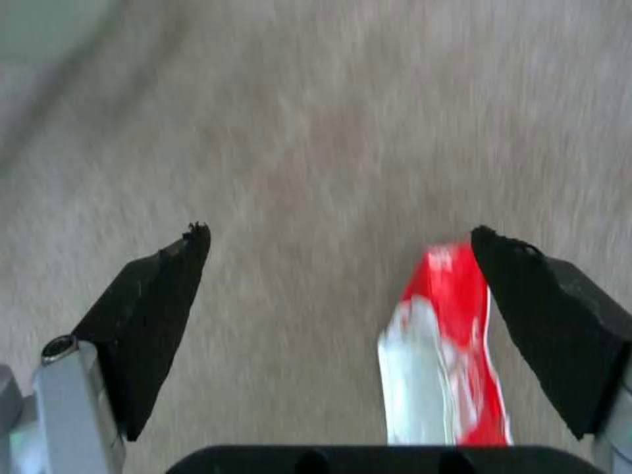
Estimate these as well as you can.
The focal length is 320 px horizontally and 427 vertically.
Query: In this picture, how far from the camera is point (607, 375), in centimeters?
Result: 7.2
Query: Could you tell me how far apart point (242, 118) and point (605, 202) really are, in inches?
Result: 12.6
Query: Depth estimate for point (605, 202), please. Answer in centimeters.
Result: 25.8
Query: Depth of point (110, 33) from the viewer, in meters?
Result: 0.365
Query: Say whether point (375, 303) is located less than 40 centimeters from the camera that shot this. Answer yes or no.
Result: yes
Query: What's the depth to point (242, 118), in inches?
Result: 12.6
